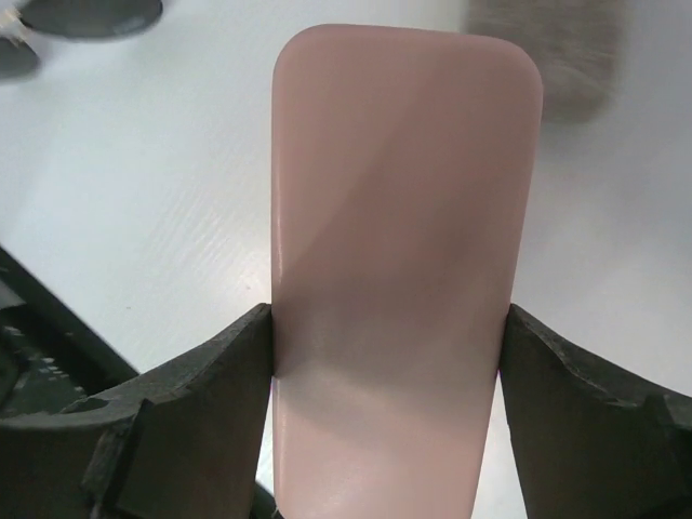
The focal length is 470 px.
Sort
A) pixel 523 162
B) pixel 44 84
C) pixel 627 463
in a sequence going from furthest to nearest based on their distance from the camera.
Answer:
pixel 44 84
pixel 523 162
pixel 627 463

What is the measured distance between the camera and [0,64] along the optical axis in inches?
10.77

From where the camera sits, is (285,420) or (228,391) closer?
(228,391)

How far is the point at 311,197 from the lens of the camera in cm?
11.6

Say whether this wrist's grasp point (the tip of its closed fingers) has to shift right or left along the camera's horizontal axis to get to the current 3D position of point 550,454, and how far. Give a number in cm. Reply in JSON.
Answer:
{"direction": "right", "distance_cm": 3.0}

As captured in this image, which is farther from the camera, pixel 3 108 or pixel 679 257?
pixel 3 108

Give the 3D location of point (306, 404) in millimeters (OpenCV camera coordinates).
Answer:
(-11, 42, 134)

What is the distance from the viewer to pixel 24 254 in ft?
1.082

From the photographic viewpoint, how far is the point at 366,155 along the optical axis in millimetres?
111

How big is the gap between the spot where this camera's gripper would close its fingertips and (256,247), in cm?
14.5

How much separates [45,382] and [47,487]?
13.03 inches

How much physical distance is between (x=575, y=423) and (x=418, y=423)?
57 mm

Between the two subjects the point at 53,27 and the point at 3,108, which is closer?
the point at 53,27

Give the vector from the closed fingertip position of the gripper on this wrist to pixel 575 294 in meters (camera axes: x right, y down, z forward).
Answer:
(0.103, 0.001, 0.076)

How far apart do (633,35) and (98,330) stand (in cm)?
35.0

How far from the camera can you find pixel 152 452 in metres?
0.072

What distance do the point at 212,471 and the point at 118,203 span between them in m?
0.248

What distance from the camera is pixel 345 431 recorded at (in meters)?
0.136

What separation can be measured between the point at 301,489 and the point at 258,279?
152 mm

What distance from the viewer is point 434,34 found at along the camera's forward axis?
104 millimetres

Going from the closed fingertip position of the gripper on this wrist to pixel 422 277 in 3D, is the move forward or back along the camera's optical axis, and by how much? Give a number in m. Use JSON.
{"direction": "back", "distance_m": 0.030}

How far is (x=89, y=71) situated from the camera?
294 millimetres

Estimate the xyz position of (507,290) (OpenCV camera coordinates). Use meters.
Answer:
(0.043, 0.008, 0.120)

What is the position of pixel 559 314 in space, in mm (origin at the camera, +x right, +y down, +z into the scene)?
(110, 28, 228)

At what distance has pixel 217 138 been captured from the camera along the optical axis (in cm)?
27.4

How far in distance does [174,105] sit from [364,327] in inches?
8.45

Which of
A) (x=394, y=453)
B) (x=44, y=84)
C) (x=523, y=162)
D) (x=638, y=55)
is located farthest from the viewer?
(x=44, y=84)
